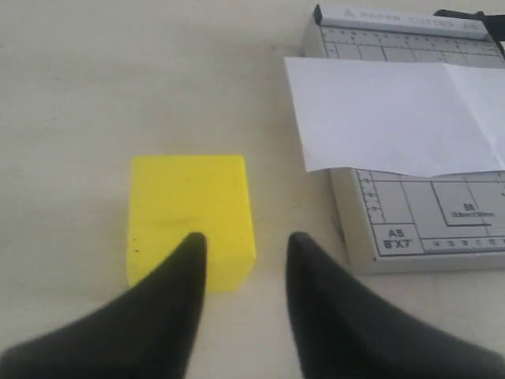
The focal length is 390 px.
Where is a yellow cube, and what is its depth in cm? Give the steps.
Pixel: (181, 193)
Endpoints: (129, 223), (252, 223)
Apparent size = 252 - 129 = 123 px
Actual size ≈ 6.1 cm
Distance = focal length * actual size / apparent size = 390 * 6.1 / 123 = 19.3 cm
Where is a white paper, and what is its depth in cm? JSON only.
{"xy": [411, 118], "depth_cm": 29.2}
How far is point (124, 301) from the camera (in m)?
0.08
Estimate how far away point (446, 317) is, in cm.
25.5
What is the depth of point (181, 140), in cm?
29.3
